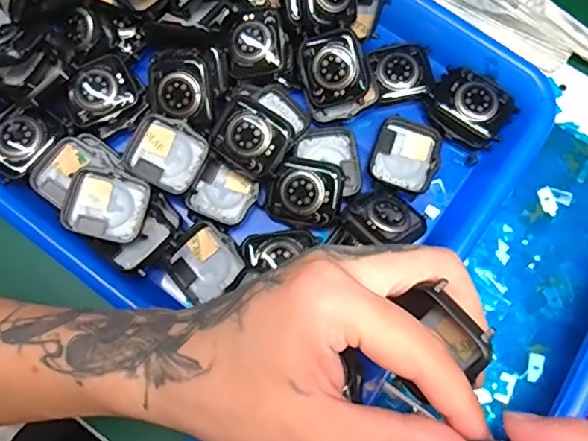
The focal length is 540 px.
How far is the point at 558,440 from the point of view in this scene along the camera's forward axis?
0.566 ft

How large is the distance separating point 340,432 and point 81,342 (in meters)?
0.11

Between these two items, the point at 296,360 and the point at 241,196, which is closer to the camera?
the point at 296,360

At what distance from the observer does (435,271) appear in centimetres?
20.2

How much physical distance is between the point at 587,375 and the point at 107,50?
0.31m

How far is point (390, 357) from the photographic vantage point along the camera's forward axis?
0.19 m

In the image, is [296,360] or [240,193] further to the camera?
[240,193]

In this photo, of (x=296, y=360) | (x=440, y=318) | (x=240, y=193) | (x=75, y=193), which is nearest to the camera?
(x=296, y=360)

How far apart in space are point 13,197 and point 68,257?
0.05 m

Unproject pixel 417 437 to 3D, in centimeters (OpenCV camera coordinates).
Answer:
(4.2, 7.3, 18.9)

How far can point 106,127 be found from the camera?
1.020 ft

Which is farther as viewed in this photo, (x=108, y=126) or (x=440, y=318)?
(x=108, y=126)

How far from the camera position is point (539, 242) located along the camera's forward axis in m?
0.32

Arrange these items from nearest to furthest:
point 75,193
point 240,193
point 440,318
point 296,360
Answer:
point 296,360 → point 440,318 → point 75,193 → point 240,193

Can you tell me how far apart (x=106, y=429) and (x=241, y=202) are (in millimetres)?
142

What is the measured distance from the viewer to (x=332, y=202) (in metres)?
0.30

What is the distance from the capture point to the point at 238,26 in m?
0.31

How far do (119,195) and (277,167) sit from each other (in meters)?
0.09

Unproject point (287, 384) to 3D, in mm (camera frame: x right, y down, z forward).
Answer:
(-2, 55, 189)

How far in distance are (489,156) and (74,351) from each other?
24.6cm

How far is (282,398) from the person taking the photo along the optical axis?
189 mm

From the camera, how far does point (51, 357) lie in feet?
0.73

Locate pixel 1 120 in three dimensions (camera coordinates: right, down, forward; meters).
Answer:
(-0.166, -0.057, 0.301)
